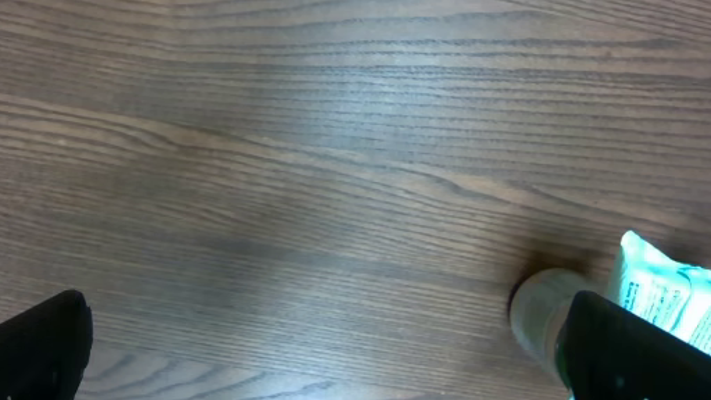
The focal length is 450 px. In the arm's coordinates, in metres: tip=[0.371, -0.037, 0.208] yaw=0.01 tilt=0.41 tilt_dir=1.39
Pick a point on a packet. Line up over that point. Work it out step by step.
Packet: pixel (688, 299)
Spot straight below the gripper: (292, 188)
Error right in the image ≈ 0.190 m
Error up in the image ≈ -0.040 m
Image right, in the arm's axes = (cos(yaw), sin(yaw)) = (cos(0.01), sin(0.01)) = (1.000, 0.010)
Image up, in the arm's axes = (-sin(yaw), cos(yaw)) = (-0.010, 1.000)
Move = error right × image right + error up × image up = 0.190 × (1.000, 0.010) + (-0.040) × (-0.010, 1.000) = (0.190, -0.038) m
Target = tip + move = (0.371, -0.037) + (0.190, -0.038) = (0.561, -0.075) m
Length of the move = √(0.190² + (-0.038)²) = 0.194 m
Already lined up (within 0.02 m)? 0.194 ≥ 0.02, so no
